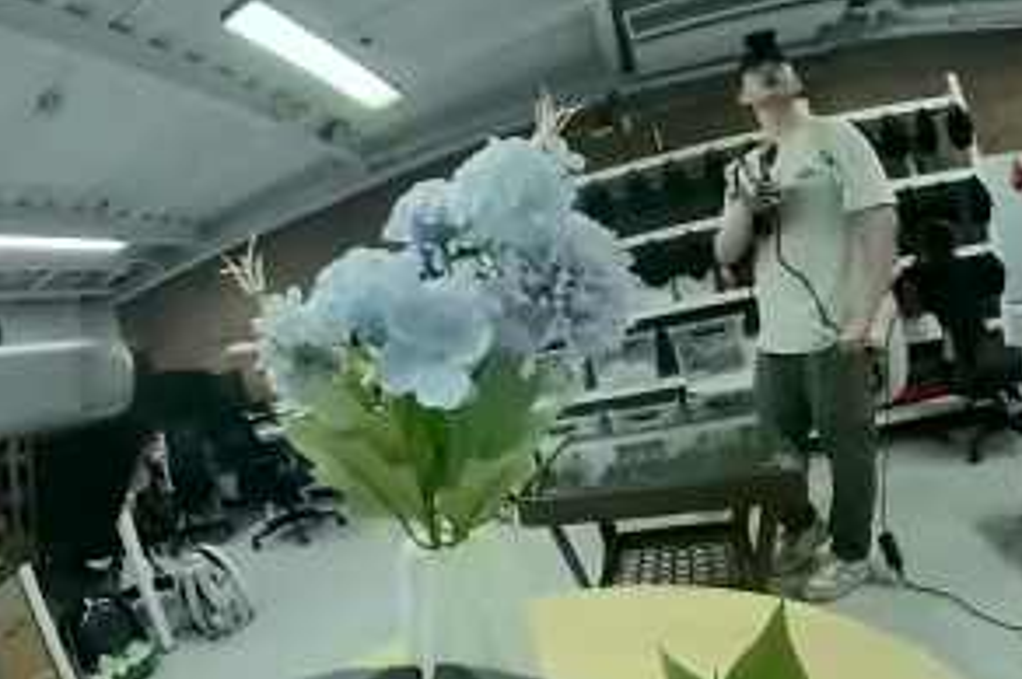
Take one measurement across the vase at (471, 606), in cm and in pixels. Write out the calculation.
Actual size: about 6.3 cm
Edges: (400, 617), (528, 598)
Apparent size = sqrt((528 - 400)^2 + (617 - 598)^2) = 129 px
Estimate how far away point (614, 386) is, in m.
3.09
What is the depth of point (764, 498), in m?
0.96
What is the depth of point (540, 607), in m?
0.58
